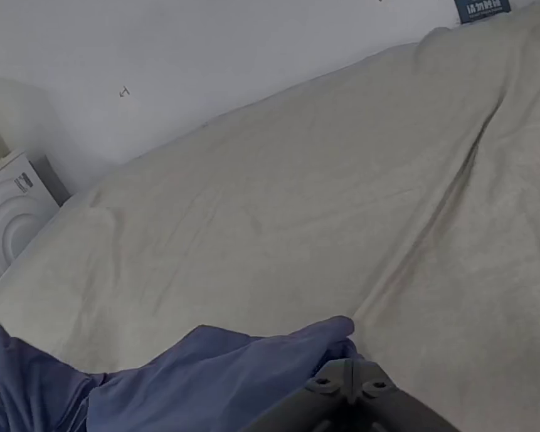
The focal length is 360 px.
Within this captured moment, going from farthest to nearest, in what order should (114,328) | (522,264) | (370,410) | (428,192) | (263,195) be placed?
1. (263,195)
2. (114,328)
3. (428,192)
4. (522,264)
5. (370,410)

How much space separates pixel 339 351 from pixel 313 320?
8.3 cm

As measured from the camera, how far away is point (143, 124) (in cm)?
136.0

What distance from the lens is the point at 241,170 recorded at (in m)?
0.602

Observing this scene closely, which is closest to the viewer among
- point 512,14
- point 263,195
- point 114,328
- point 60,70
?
point 114,328

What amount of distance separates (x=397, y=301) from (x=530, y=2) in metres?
1.153

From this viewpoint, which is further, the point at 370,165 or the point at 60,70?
the point at 60,70

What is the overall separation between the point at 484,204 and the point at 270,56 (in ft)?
3.313

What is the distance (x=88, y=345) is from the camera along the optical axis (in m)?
0.401

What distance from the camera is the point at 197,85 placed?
3.993ft

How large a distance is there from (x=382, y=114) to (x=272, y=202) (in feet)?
0.743

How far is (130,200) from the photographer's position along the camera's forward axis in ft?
2.671

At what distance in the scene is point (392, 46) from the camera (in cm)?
93.1

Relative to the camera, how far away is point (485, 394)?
15.2 centimetres

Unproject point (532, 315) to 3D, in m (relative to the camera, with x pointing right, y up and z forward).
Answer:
(0.154, -0.062, 0.168)

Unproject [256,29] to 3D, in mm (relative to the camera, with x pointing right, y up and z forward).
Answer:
(-67, 599, 1064)

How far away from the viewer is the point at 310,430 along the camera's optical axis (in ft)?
0.237

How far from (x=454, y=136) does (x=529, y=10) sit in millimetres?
730

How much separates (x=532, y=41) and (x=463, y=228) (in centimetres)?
48.5

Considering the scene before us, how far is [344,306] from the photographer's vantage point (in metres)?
0.261

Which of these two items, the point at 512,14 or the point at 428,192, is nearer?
the point at 428,192

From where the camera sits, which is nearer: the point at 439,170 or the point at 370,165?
the point at 439,170

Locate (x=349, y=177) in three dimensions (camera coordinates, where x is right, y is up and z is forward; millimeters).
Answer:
(92, 45, 407)
